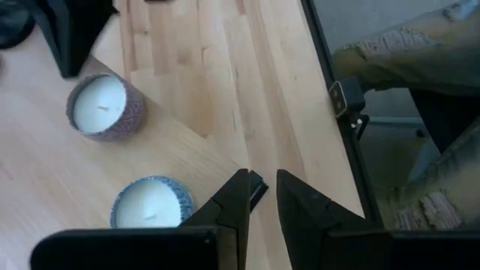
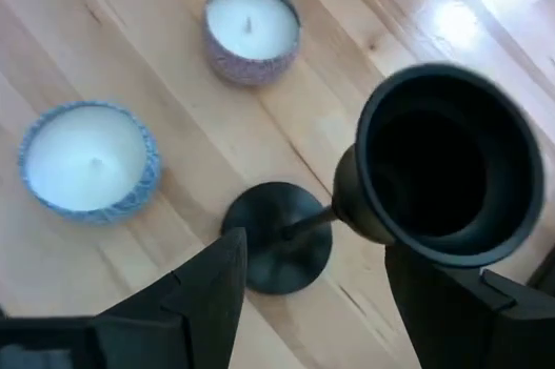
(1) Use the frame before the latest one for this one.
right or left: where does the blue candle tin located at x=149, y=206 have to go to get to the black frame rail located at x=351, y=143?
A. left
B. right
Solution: B
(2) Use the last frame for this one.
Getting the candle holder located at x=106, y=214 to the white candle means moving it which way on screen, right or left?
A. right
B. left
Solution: A
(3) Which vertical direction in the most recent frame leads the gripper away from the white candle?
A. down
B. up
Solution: A
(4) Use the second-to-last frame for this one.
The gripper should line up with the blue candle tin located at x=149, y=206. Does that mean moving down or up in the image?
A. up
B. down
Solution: B
